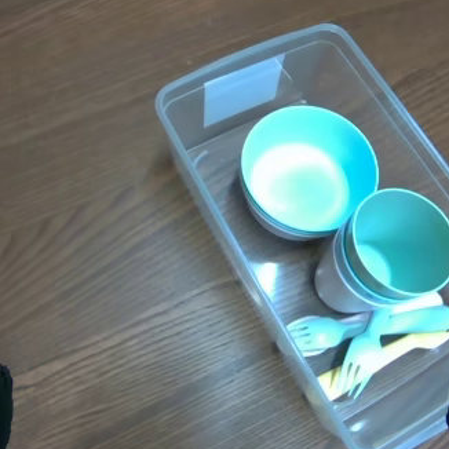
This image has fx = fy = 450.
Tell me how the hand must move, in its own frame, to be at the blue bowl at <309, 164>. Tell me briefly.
Shift 7.4 centimetres right, 6.3 centimetres down and 35.0 centimetres forward.
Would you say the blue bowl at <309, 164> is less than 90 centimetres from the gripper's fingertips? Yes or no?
Yes
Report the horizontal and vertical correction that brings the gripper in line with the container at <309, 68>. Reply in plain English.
7.3 centimetres right and 2.3 centimetres up to line up with the container at <309, 68>.
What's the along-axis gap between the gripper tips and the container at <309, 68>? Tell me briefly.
About 38.2 centimetres, forward only.
